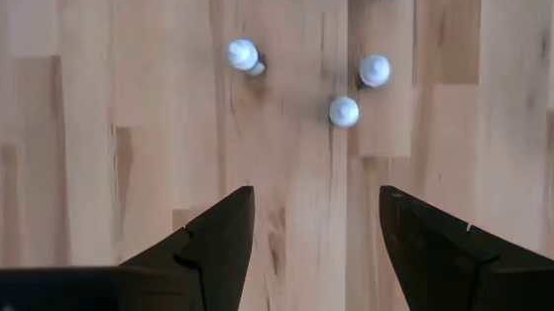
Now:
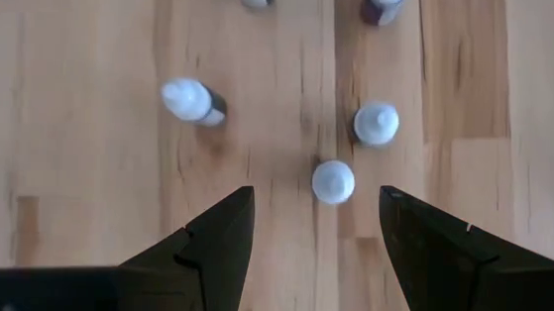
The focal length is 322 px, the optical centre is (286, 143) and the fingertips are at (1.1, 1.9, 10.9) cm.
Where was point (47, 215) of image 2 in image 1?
[138, 140]
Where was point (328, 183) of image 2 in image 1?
[341, 111]
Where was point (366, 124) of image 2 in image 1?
[368, 73]
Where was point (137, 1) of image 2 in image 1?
out of view
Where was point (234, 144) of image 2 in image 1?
[272, 88]
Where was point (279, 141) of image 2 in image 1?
[305, 85]
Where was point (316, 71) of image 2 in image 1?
[333, 32]
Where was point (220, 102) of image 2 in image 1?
[262, 57]
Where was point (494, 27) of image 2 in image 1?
out of view
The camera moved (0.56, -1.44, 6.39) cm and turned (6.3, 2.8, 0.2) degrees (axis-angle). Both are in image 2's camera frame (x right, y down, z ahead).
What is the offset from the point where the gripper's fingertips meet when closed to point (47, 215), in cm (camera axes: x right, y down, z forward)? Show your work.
Same point in image 1: (138, 140)
Lens distortion: small
Corrected for the turn = (138, 140) rotated by (-6.3, -2.8, -0.2) degrees = (118, 176)
Parallax in x = 118 - 47 = 71 px
Pixels from centre = 118 - 286 = -168 px
Depth = (focal length * move right - pixels from centre * move ahead) / parallax = (322 * 0.56 - (-168) * 6.39) / 71 = (180.32 - (-1073.52)) / 71 = 1253.84 / 71 = 17.7 cm
Right of the camera ~ -13.4 cm
Down from the camera ~ 4.0 cm
Offset = (right, down, depth) - fingertips = (-13.4, 4.0, 17.7) - (1.1, 1.9, 10.9) = (-14.5, 2.1, 6.8) cm
Between the fingers? no
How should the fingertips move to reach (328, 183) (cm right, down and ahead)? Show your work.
Same point in image 1: (341, 111)
Lens distortion: small
Corrected for the turn = (341, 111) rotated by (-6.3, -2.8, -0.2) degrees = (325, 146)
Parallax in y = 146 - 183 = -37 px
Pixels from centre = 146 - 143 = 3 px
Depth = (focal length * move down - pixels from centre * move ahead) / parallax = (322 * (-1.44) - 3 * 6.39) / (-37) = (-463.68 - 19.17) / (-37) = -482.85 / (-37) = 13.1 cm
Right of the camera = (x - centre x) * depth / focal length = (328 - 286) * 13.1 / 322 = 1.7 cm
Down from the camera = (y - centre y) * depth / focal length = (183 - 143) * 13.1 / 322 = 1.6 cm
Offset = (right, down, depth) - fingertips = (1.7, 1.6, 13.1) - (1.1, 1.9, 10.9) = (0.6, -0.3, 2.2) cm
Between the fingers? no
